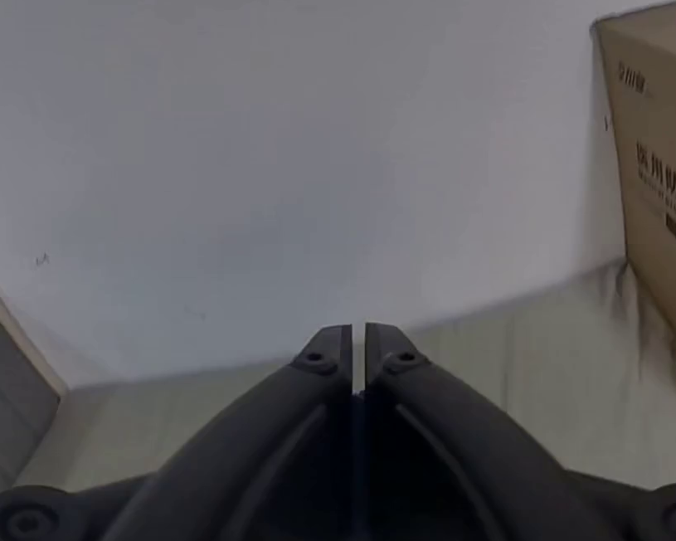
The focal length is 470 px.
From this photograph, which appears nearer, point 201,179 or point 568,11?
point 568,11

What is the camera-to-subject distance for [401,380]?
0.301ft

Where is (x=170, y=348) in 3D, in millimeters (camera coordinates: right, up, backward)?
(-404, -206, -1118)

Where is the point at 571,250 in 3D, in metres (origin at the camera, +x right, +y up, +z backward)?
(0.470, 0.021, -0.884)

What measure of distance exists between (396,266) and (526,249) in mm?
259

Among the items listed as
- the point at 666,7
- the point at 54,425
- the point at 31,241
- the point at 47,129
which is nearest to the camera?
the point at 666,7

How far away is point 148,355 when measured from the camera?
114.6 centimetres

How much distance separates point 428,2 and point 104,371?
1.204 meters

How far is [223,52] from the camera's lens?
706 mm

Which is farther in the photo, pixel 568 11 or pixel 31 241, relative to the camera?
pixel 31 241

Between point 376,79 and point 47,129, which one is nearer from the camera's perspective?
point 376,79

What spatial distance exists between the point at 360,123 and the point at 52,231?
0.740m

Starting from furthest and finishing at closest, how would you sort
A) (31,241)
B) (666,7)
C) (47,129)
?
(31,241)
(47,129)
(666,7)

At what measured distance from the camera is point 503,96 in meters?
0.717

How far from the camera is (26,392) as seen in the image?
1120 mm

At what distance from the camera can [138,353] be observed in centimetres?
114.5

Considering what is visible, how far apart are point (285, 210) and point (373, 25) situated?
0.373 metres

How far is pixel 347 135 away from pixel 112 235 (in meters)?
0.552

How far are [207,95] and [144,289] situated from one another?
482mm

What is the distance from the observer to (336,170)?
816 mm

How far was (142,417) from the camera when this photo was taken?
1057 mm

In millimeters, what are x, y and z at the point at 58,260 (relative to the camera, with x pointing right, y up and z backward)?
(-658, -13, -1006)

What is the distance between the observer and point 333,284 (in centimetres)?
95.9
